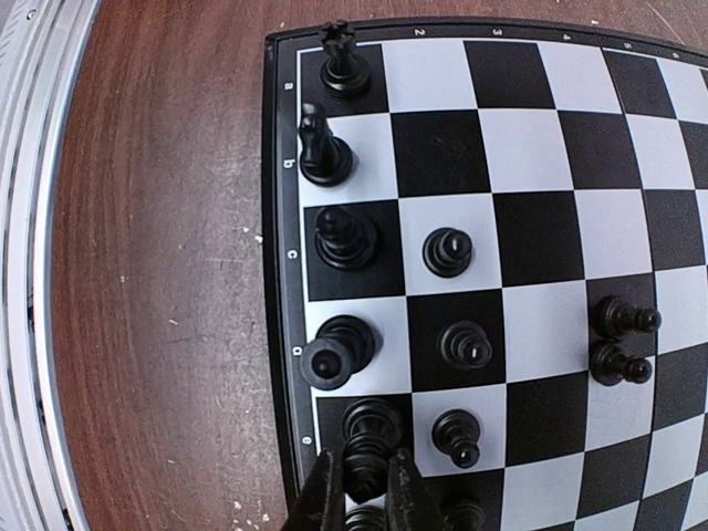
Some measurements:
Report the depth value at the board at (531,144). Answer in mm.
Approx. 119 mm.
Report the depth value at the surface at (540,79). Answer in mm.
Approx. 120 mm.
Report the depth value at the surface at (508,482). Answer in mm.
Approx. 110 mm.
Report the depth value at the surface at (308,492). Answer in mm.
Approx. 69 mm.
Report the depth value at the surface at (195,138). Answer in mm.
Approx. 147 mm.
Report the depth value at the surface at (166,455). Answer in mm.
Approx. 138 mm.
